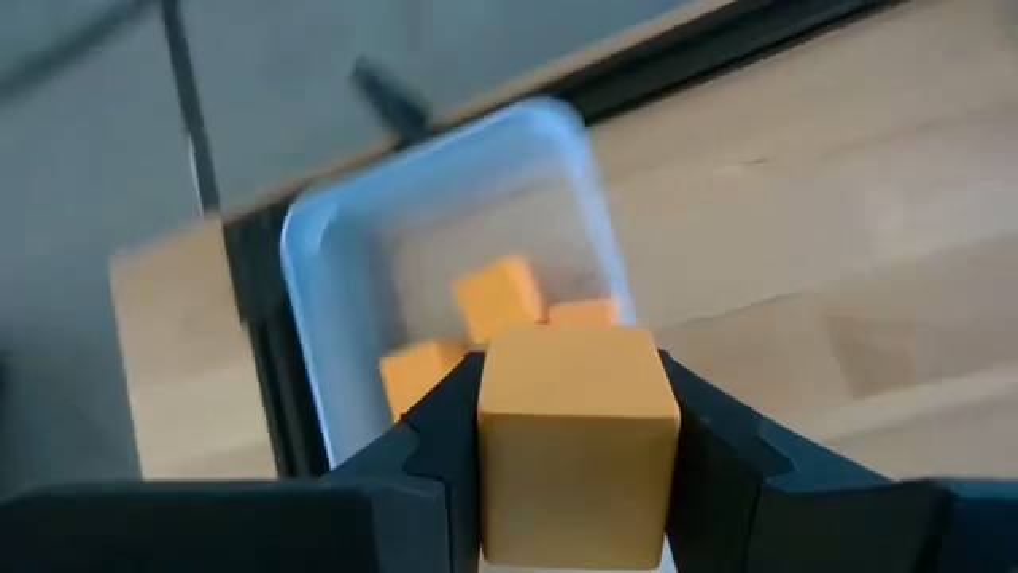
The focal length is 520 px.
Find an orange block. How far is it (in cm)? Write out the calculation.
Position in the image: (573, 438)
Endpoints: (480, 444), (677, 449)
Apparent span = √((677 − 480)² + (449 − 444)²) = 197 px
Actual span ≈ 2.9 cm
Depth = focal length × actual span ÷ apparent span = 520 × 2.9 ÷ 197 = 7.7 cm
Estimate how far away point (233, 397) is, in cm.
29.0
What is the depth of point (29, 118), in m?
1.474
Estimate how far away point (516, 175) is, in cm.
22.5
